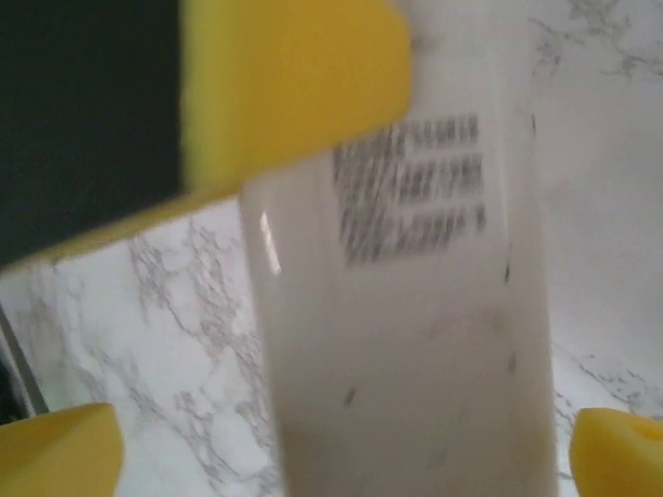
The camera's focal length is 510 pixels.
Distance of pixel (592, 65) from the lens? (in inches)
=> about 8.7 inches
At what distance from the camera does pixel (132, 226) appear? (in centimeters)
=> about 5.9 centimeters
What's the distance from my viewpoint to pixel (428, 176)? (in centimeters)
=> about 7.9 centimeters
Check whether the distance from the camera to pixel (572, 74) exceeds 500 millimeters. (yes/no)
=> no
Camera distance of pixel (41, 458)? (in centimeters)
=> about 7.3 centimeters
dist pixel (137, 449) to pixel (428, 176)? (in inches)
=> about 10.5 inches
